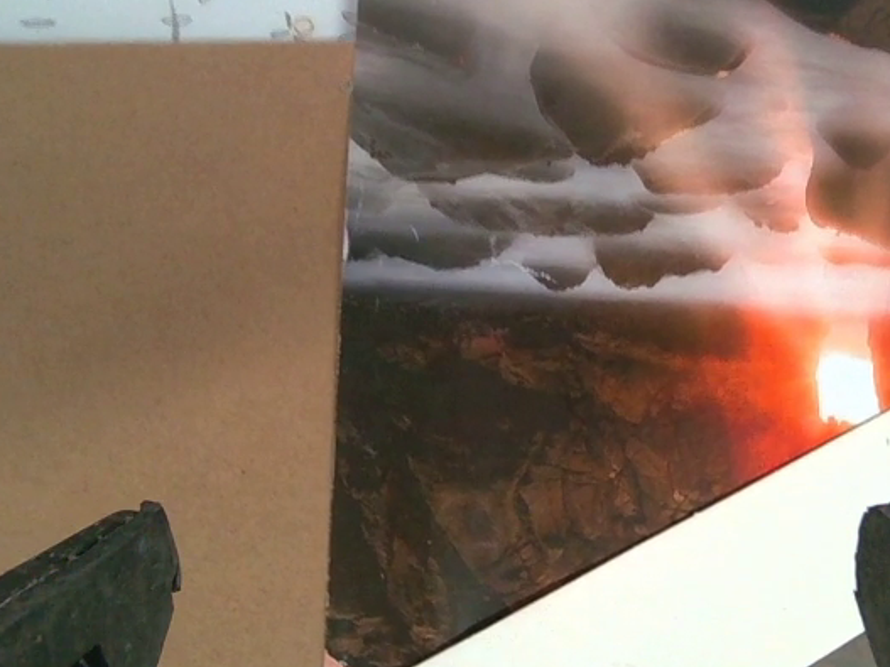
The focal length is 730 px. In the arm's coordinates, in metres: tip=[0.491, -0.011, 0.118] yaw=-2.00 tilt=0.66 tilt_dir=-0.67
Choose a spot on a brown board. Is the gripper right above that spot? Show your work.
Brown board: at (129, 166)
Spot straight below the gripper: (443, 488)
Gap right in the picture ≈ -0.085 m
Gap up in the picture ≈ 0.085 m
Picture right, in the arm's axes = (cos(yaw), sin(yaw)) = (cos(-2.00), sin(-2.00)) = (-0.416, -0.909)
Picture up, in the arm's axes = (-sin(yaw), cos(yaw)) = (0.909, -0.416)
Move = gap right × picture right + gap up × picture up = -0.085 × (-0.416, -0.909) + 0.085 × (0.909, -0.416) = (0.113, 0.042) m
Target = tip + move = (0.491, -0.011) + (0.113, 0.042) = (0.604, 0.031) m
Length of the move = √(0.113² + 0.042²) = 0.121 m
Lined up (within 0.02 m)? 0.121 ≥ 0.02, so no
